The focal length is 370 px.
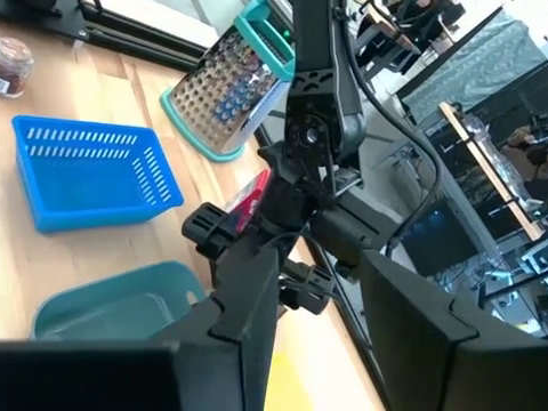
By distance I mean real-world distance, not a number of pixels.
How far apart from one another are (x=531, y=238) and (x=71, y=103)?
322.8 centimetres

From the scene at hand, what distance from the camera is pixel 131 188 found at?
47.3 cm

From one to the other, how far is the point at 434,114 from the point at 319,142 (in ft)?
10.130

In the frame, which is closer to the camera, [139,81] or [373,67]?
[139,81]

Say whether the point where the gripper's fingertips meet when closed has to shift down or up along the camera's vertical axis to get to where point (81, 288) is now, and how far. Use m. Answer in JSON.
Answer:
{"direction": "down", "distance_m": 0.051}

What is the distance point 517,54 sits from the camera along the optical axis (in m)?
3.886

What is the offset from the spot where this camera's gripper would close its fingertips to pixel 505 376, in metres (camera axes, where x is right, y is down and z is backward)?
(0.014, 0.004, 0.063)

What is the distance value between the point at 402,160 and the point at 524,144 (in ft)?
3.640

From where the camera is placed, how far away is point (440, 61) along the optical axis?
4.568 m

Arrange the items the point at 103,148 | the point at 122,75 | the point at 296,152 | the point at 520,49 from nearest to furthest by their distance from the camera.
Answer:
1. the point at 296,152
2. the point at 103,148
3. the point at 122,75
4. the point at 520,49

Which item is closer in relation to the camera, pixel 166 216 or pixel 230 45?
pixel 166 216

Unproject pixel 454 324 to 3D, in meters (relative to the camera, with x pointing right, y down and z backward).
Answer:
(0.031, 0.021, -0.062)

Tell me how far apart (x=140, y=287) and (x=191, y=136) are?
0.277m

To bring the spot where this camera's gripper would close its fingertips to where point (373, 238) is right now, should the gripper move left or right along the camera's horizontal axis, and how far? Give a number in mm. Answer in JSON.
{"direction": "right", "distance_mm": 75}

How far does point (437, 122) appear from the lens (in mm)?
3056

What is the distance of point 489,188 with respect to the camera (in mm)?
2947

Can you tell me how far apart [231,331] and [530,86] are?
4463 millimetres

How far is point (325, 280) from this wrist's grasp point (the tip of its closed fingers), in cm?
32.8

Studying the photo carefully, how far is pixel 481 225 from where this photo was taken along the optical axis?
9.321 ft

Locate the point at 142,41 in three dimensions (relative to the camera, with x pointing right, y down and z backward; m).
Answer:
(-0.221, -0.276, -0.628)

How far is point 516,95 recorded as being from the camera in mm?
3621

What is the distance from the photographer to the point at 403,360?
7.6 centimetres

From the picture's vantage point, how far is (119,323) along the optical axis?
0.376 meters

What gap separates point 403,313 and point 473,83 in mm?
4975

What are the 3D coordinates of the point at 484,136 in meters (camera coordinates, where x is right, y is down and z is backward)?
(1.767, -0.578, -3.020)

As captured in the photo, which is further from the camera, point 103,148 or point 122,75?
point 122,75

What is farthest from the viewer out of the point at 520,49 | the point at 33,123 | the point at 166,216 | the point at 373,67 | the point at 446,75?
the point at 446,75
